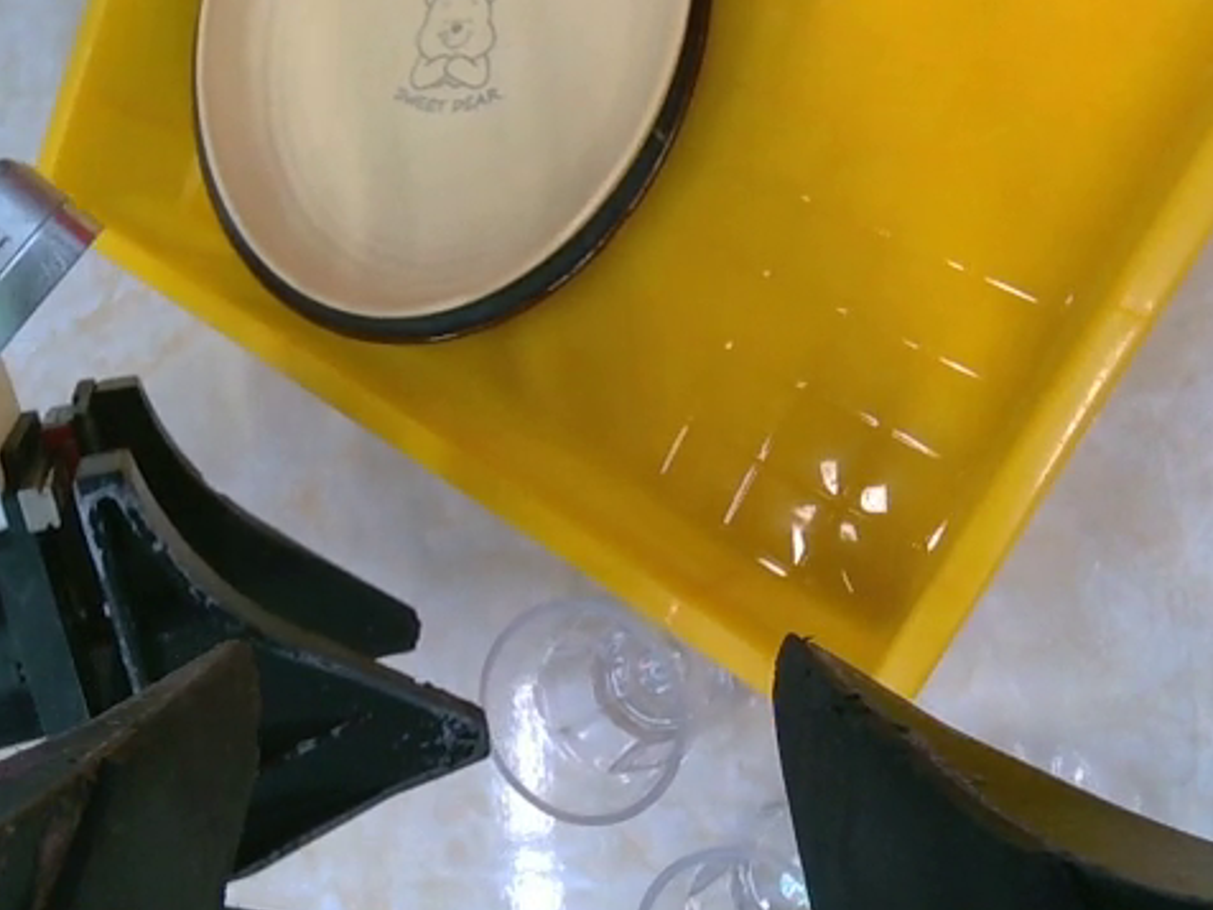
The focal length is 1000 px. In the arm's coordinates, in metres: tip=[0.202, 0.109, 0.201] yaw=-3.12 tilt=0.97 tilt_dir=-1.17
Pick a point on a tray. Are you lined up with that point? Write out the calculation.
Tray: at (967, 144)
Spot straight below the gripper: (809, 590)
Offset right in the image ≈ 0.046 m
Offset up in the image ≈ 0.132 m
Image right, in the arm's axes = (cos(yaw), sin(yaw)) = (cos(-3.12), sin(-3.12)) = (-1.000, -0.022)
Image up, in the arm's axes = (-sin(yaw), cos(yaw)) = (0.022, -1.000)
Move = offset right × image right + offset up × image up = 0.046 × (-1.000, -0.022) + 0.132 × (0.022, -1.000) = (-0.043, -0.133) m
Target = tip + move = (0.202, 0.109) + (-0.043, -0.133) = (0.159, -0.024) m
Distance to move = √((-0.043)² + (-0.133)²) = 0.140 m
Lined up (within 0.02 m)? 0.140 ≥ 0.02, so no
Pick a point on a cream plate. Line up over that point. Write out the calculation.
Cream plate: at (439, 87)
Spot straight below the gripper: (809, 590)
Offset right in the image ≈ -0.125 m
Offset up in the image ≈ 0.175 m
Image right, in the arm's axes = (cos(yaw), sin(yaw)) = (cos(-3.12), sin(-3.12)) = (-1.000, -0.022)
Image up, in the arm's axes = (-sin(yaw), cos(yaw)) = (0.022, -1.000)
Move = offset right × image right + offset up × image up = -0.125 × (-1.000, -0.022) + 0.175 × (0.022, -1.000) = (0.129, -0.172) m
Target = tip + move = (0.202, 0.109) + (0.129, -0.172) = (0.331, -0.063) m
Distance to move = √(0.129² + (-0.172)²) = 0.215 m
Lined up before moving (within 0.02 m)? 0.215 ≥ 0.02, so no
